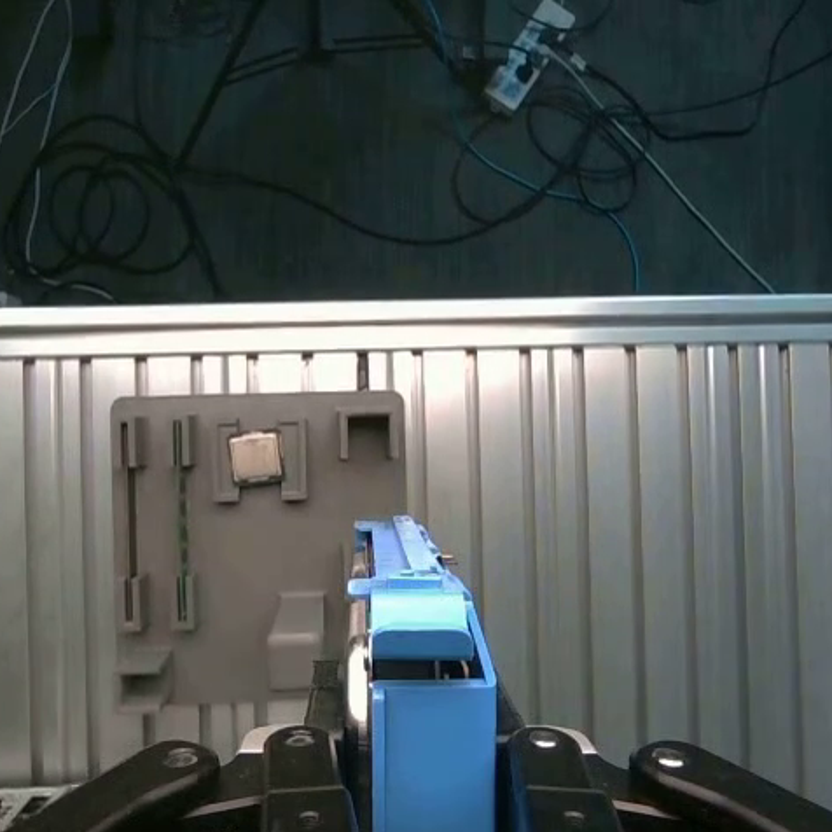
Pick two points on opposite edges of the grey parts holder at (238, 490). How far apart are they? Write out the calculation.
Physical size ≈ 21.4 cm
Edge pixels: (257, 395), (262, 698)
Apparent size = √((262 − 257)² + (698 − 395)²) = 303 px
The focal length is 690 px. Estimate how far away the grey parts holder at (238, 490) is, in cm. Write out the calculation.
Depth = focal length × physical size / apparent size = 690 × 21.4 / 303 = 48.7 cm
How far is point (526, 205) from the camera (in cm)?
140.2
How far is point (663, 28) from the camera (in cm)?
142.1
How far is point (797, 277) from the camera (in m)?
1.422
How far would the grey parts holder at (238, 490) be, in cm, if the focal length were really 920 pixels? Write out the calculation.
Depth = focal length × physical size / apparent size = 920 × 21.4 / 303 = 65.0 cm
